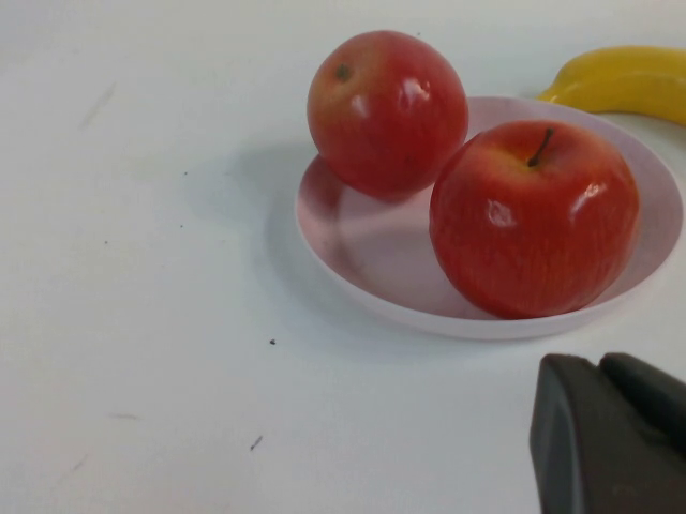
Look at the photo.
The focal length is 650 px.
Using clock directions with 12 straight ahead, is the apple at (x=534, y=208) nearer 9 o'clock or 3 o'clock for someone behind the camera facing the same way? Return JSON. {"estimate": "3 o'clock"}
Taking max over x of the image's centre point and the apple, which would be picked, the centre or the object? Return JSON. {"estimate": "the object"}
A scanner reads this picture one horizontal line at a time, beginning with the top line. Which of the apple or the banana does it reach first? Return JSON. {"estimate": "the banana"}
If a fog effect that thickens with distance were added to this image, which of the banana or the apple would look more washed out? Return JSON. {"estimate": "the banana"}
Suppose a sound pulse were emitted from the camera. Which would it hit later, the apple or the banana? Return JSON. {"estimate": "the banana"}
